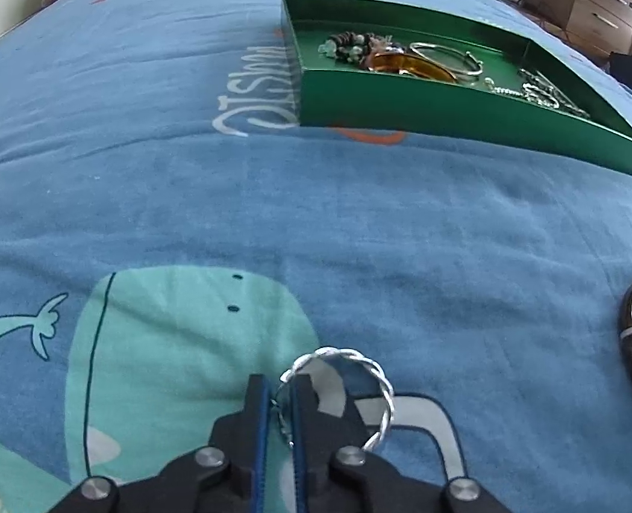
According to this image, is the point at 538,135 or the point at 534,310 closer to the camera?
the point at 534,310

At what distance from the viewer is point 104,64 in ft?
0.873

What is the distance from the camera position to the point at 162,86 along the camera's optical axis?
22.7cm

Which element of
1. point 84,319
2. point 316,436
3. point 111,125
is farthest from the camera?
point 111,125

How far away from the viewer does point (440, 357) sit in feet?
0.415

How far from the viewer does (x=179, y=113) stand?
0.661ft

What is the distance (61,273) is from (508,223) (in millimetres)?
211

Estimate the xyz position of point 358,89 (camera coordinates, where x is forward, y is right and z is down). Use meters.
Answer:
(0.180, 0.023, -0.088)

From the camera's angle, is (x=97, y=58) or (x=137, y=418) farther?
(x=97, y=58)

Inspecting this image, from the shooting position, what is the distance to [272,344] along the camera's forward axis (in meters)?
0.124

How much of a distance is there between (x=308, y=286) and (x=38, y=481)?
0.127 meters

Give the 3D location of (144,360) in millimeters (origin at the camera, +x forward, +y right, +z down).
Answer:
(116, -60, 36)

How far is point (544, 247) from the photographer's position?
162 mm

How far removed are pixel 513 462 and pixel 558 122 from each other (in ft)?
0.679

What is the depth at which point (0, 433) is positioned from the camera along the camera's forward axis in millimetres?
90

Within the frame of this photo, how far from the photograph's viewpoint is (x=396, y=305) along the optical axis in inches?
5.41

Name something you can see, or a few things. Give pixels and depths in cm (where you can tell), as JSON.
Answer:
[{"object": "green tray", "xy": [437, 111], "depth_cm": 19.2}, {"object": "twisted silver bracelet", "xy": [373, 373]}]

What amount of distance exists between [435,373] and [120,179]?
0.168 metres
